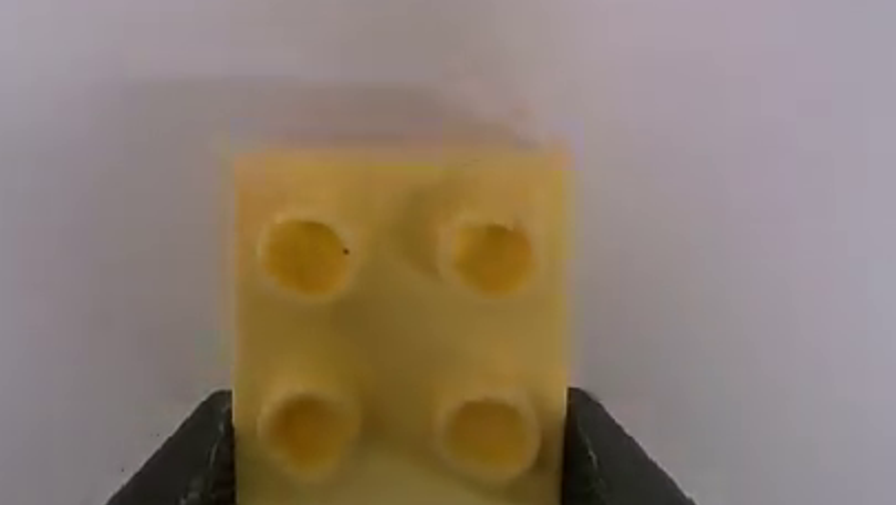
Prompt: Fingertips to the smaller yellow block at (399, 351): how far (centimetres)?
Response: 2.1 centimetres

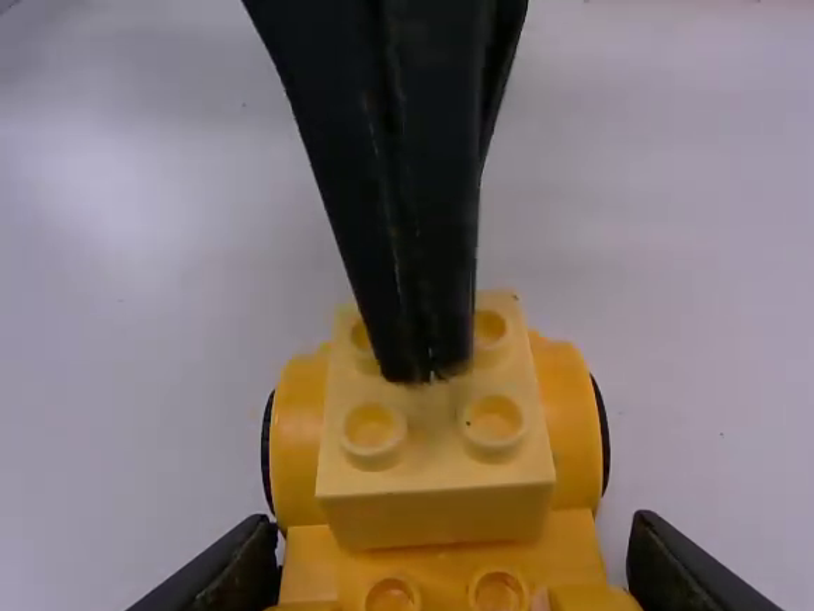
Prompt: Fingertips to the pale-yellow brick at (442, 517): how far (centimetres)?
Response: 2.0 centimetres

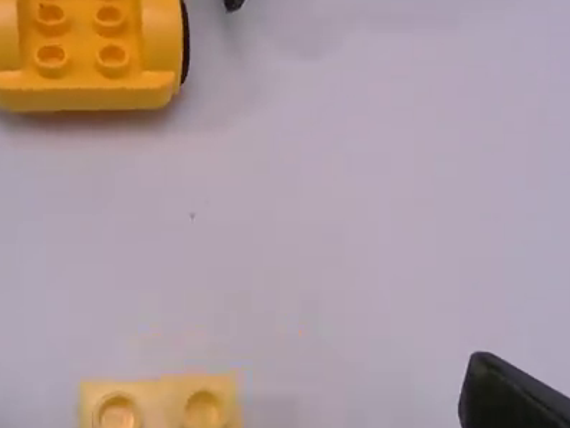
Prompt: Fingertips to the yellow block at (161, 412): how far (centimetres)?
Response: 1.8 centimetres

